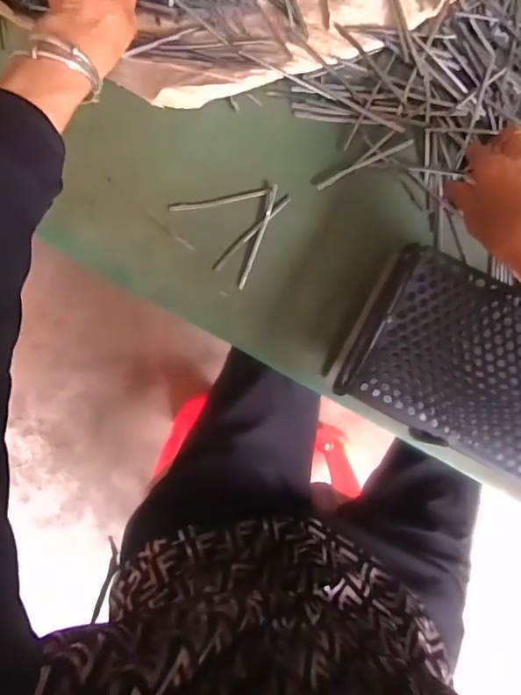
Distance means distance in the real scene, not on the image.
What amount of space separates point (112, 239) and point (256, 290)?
0.151m

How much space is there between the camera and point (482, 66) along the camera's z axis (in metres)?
0.482

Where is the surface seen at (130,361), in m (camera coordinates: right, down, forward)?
(-0.289, 0.032, 1.124)

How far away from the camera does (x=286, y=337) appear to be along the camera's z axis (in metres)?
0.506

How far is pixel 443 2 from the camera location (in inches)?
18.82

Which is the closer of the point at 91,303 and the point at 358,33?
the point at 358,33

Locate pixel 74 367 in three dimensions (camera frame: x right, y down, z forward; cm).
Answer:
(-41.2, 4.4, 112.1)

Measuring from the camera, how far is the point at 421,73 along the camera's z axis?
1.601 ft

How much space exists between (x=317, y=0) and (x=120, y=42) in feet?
0.686

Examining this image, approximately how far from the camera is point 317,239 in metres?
0.506

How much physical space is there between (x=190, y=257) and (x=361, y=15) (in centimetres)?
28.0

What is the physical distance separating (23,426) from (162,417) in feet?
0.999

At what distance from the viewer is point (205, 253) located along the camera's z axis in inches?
20.01

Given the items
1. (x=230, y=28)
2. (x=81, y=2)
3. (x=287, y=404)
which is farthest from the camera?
(x=287, y=404)

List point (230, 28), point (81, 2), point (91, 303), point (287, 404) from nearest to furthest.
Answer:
point (81, 2) → point (230, 28) → point (287, 404) → point (91, 303)

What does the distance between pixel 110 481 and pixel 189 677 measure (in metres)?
0.907

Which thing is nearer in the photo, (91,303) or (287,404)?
(287,404)

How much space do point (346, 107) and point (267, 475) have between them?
1.289ft

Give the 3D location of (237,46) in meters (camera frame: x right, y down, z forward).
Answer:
(-0.022, -0.284, 0.479)

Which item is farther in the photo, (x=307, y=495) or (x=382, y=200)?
(x=307, y=495)

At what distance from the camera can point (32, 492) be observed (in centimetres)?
116.0

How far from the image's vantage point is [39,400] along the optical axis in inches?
44.10

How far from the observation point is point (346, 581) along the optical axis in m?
0.465
